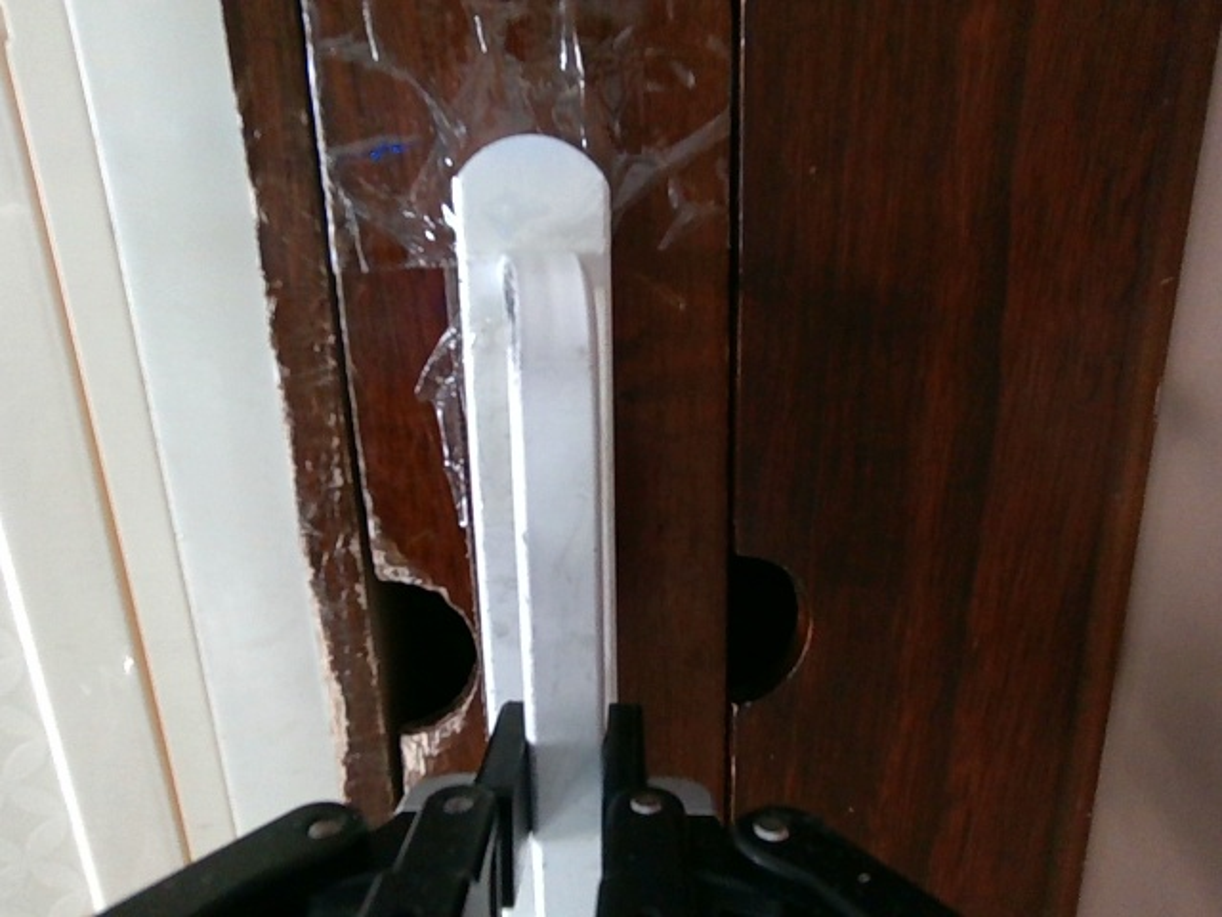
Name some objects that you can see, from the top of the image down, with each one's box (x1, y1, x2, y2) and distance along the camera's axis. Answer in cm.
dark wooden cabinet: [225, 0, 1222, 915]; 17.0 cm
clear plastic tape: [311, 0, 731, 523]; 14.6 cm

